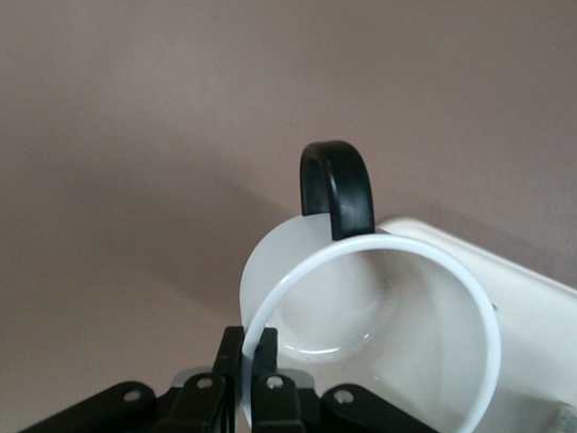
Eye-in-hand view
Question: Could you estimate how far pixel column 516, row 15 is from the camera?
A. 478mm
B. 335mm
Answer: B

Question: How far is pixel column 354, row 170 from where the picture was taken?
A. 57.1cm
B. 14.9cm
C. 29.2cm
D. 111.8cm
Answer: B

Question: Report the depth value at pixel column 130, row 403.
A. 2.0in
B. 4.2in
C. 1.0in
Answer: B

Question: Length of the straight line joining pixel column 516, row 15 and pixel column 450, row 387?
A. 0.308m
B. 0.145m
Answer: A

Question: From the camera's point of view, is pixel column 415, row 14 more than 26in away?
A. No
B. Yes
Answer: A

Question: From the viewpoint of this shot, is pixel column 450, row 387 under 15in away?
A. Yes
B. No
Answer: A

